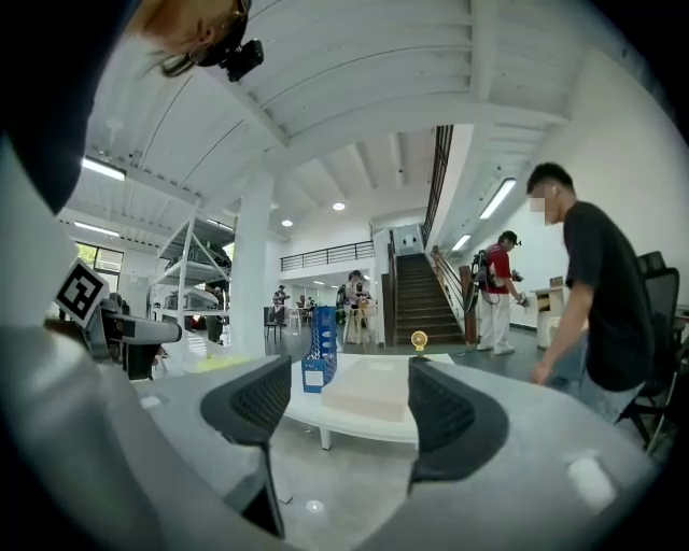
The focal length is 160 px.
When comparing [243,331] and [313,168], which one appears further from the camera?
[313,168]

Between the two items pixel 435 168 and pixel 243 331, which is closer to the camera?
pixel 243 331

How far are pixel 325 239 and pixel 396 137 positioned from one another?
18.094 feet

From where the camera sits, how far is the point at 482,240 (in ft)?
11.606

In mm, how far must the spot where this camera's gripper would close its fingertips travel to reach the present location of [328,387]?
435

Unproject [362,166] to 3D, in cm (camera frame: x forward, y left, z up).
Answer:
(592.7, -66.4, 458.0)

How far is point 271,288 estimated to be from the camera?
7.804 metres

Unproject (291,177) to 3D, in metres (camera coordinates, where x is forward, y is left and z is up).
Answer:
(5.874, 2.258, 4.118)

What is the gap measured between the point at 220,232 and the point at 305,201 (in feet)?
22.777

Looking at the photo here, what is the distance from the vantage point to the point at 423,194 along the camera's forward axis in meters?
6.779

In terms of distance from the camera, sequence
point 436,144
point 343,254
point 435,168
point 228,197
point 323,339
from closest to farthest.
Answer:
point 323,339 < point 228,197 < point 436,144 < point 435,168 < point 343,254

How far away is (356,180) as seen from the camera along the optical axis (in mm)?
6839

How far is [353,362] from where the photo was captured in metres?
0.823

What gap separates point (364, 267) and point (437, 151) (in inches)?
210.71

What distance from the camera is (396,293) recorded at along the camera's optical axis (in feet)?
14.086

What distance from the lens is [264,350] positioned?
55.91 inches

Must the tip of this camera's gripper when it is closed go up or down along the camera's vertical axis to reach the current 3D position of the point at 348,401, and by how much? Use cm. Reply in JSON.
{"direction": "down", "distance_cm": 29.7}

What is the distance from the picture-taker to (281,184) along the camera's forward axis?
20.080 ft

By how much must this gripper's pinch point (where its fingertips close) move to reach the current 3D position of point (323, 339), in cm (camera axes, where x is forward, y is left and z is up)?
(62.0, 9.9, -23.9)

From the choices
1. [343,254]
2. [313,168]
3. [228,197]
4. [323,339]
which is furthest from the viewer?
[343,254]

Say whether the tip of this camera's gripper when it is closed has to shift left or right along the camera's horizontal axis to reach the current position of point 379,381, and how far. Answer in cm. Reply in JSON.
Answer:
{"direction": "right", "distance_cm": 11.3}

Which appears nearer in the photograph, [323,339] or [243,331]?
[323,339]

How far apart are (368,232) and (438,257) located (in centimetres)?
404.2

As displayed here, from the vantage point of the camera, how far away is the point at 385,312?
2.785 m

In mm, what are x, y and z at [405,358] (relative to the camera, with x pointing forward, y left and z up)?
(800, -322, -446)

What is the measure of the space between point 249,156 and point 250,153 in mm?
55

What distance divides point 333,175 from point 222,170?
5684 mm
